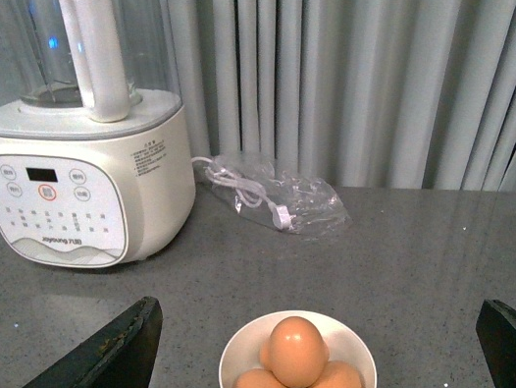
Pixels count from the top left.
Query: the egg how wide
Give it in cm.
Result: 4.6
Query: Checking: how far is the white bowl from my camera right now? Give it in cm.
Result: 32.7
